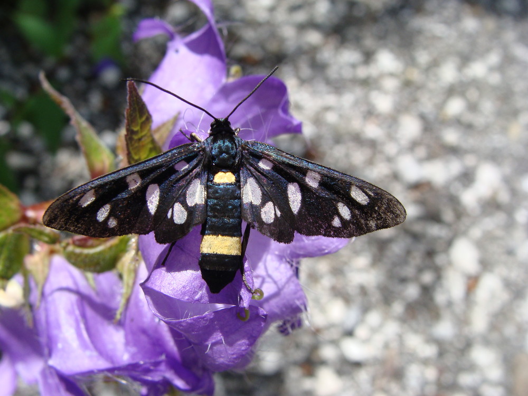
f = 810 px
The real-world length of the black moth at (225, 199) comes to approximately 3 centimetres.
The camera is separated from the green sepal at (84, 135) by 9 centimetres.
